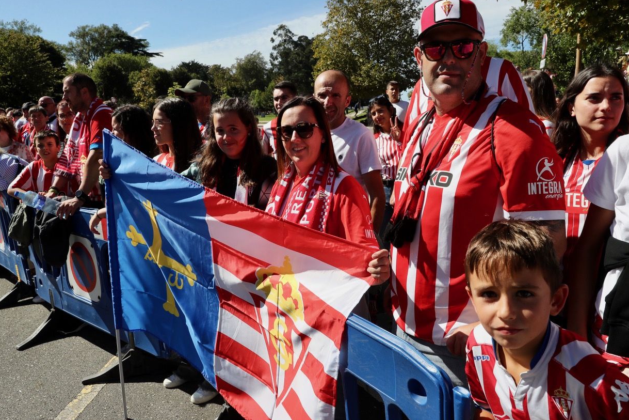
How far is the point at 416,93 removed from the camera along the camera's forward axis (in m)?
2.82

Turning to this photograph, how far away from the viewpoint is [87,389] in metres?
3.70

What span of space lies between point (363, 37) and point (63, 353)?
3494 cm

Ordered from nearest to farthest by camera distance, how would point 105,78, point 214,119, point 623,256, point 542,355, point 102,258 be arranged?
1. point 542,355
2. point 623,256
3. point 214,119
4. point 102,258
5. point 105,78

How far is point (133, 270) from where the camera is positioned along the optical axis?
3225 millimetres

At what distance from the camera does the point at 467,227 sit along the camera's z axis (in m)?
1.76

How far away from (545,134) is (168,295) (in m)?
2.33

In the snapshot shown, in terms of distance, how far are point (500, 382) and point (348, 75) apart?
1428 inches

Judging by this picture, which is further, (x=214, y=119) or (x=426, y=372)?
(x=214, y=119)

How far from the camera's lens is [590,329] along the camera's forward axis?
5.71 ft

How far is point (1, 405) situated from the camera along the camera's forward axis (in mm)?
3530

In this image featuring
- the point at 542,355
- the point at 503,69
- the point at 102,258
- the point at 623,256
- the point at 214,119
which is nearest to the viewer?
the point at 542,355

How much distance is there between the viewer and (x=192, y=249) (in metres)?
2.71

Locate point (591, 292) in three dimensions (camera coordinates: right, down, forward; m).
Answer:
(1.04, 0.31, 1.73)

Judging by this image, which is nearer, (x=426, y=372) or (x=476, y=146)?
(x=426, y=372)

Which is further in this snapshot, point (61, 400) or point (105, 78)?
point (105, 78)

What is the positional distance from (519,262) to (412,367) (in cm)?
47

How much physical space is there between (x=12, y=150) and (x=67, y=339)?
15.2 ft

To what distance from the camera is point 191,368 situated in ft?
12.2

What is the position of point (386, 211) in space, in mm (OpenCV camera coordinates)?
(738, 16, 4765)

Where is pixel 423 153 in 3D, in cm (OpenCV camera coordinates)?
(46, -24, 196)

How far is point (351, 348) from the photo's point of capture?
5.89 ft

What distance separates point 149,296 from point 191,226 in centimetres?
76
